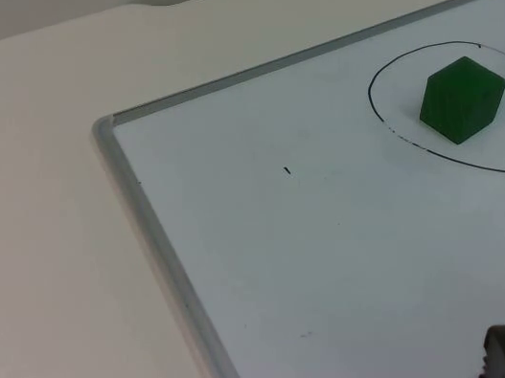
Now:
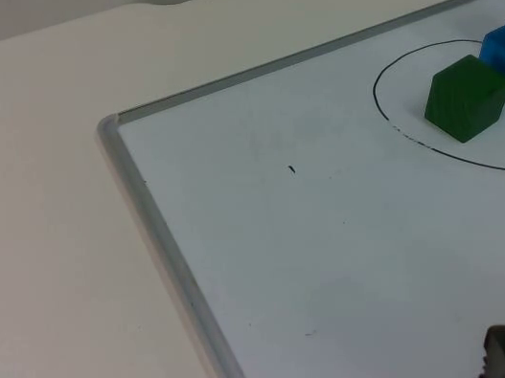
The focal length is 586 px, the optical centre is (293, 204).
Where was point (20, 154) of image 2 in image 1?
[16, 155]
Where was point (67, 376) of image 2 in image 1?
[61, 377]
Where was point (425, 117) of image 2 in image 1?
[421, 118]
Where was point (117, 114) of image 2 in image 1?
[112, 115]
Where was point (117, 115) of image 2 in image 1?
[112, 116]
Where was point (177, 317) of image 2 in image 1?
[172, 318]
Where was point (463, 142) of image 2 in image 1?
[458, 143]
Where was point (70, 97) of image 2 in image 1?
[66, 97]
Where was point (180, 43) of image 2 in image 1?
[176, 44]
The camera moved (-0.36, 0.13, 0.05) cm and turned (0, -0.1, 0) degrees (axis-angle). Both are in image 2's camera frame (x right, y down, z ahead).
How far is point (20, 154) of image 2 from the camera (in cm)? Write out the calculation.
In image 1: (16, 155)
Lens distortion: small
With the camera's turn undone = (16, 155) rotated by (0, 0.1, 0) degrees = (17, 155)
Shift in x = 17 − 20 = -3 px, too small to triangulate
Depth by eye ≈ 54.6 cm
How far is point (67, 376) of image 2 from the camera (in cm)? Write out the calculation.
In image 1: (61, 377)
Lens distortion: small
With the camera's turn undone = (61, 377) rotated by (0, 0.1, 0) degrees = (62, 377)
Shift in x = 62 − 67 = -5 px, too small to triangulate
Depth by eye ≈ 40.2 cm
